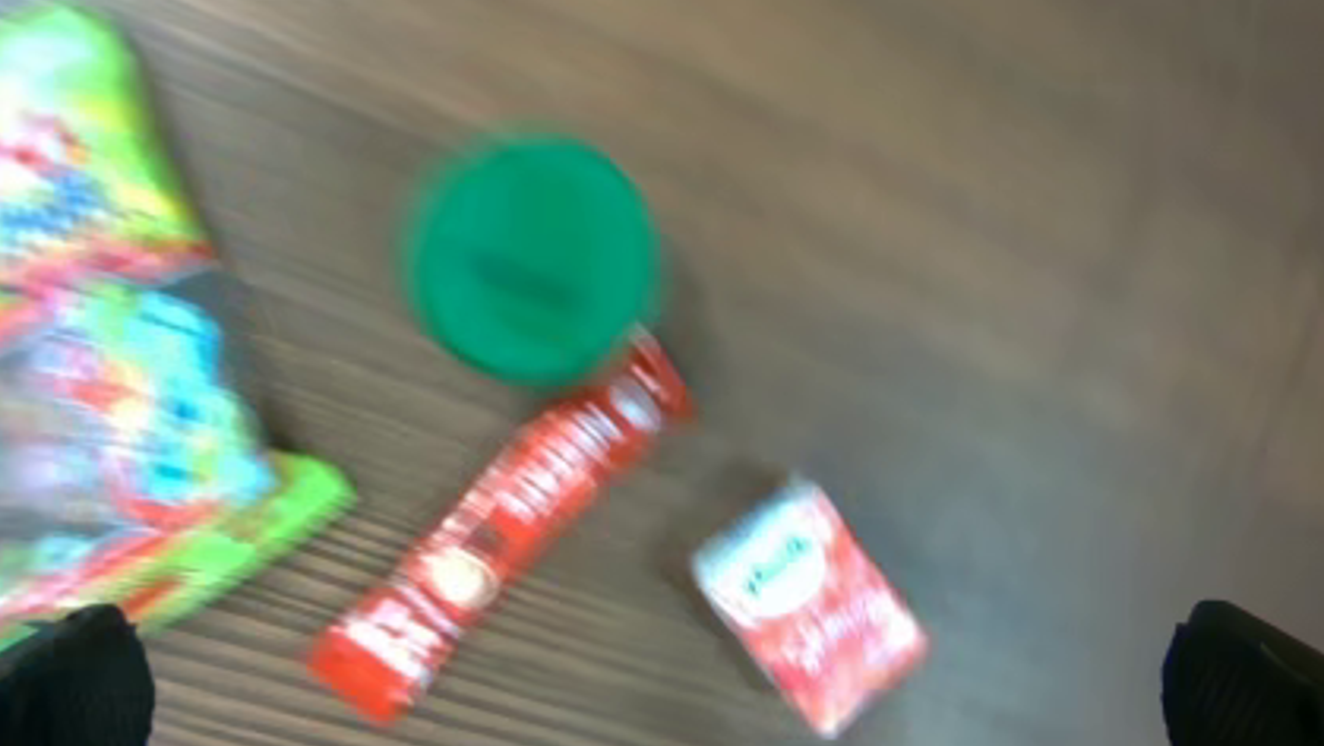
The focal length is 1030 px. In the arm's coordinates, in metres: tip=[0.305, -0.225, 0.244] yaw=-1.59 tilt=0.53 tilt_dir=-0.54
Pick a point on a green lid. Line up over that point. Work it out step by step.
Green lid: at (529, 235)
Spot straight below the gripper: (437, 398)
Gap right in the image ~ 0.016 m
Gap up in the image ~ 0.050 m
Image right, in the arm's axes = (cos(yaw), sin(yaw)) = (cos(-1.59), sin(-1.59)) = (-0.019, -1.000)
Image up, in the arm's axes = (-sin(yaw), cos(yaw)) = (1.000, -0.019)
Move = gap right * image right + gap up * image up = 0.016 * (-0.019, -1.000) + 0.050 * (1.000, -0.019) = (0.050, -0.017) m
Target = tip + move = (0.305, -0.225) + (0.050, -0.017) = (0.355, -0.242) m
Distance to move = sqrt(0.050**2 + (-0.017)**2) = 0.053 m
Lined up before the move (within 0.02 m)? 0.053 >= 0.02, so no
